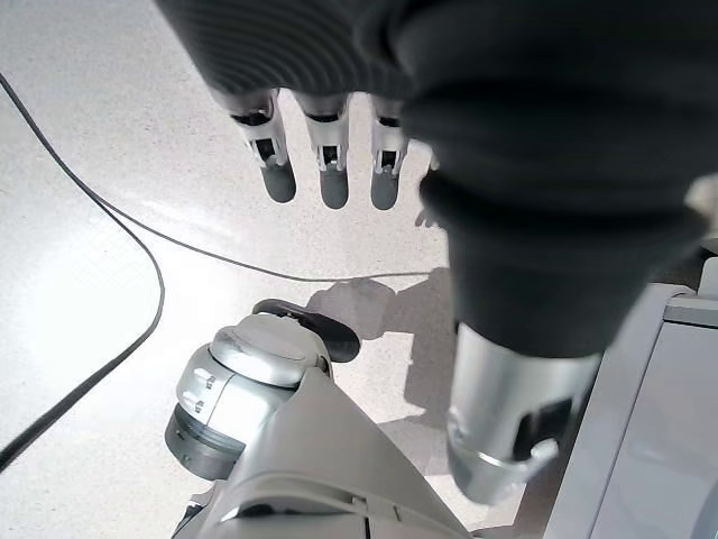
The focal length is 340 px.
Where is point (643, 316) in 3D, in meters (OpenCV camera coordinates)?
(0.454, 0.031, 0.552)

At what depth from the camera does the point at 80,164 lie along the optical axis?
0.54 m

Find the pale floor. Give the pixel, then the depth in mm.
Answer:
(101, 146), 547 mm

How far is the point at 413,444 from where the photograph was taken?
640mm

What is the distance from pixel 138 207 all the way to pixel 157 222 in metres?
0.04

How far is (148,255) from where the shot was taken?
21.78 inches

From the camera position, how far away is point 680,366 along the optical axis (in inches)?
18.69

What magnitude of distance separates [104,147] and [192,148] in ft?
0.42

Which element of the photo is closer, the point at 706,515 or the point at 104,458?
the point at 706,515

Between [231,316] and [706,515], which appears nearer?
[706,515]

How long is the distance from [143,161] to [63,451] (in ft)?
1.52

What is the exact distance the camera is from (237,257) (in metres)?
0.58

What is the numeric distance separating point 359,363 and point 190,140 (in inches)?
18.60

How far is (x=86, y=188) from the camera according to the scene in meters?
0.54

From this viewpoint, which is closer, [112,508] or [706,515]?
[706,515]

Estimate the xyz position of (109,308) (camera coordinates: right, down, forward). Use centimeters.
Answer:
(-38.1, 1.8, 54.1)

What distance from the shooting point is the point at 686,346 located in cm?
47.7

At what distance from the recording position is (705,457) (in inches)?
16.12
